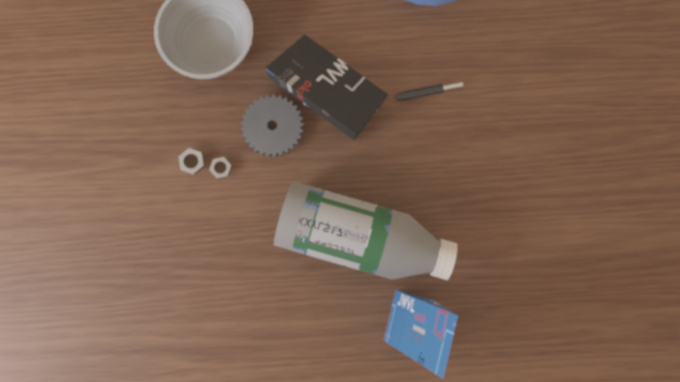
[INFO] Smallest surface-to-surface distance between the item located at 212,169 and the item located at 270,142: 2.2 centimetres
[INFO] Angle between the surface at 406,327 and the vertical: 17 deg
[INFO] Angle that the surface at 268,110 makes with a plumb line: 90 deg
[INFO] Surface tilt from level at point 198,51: 0 deg
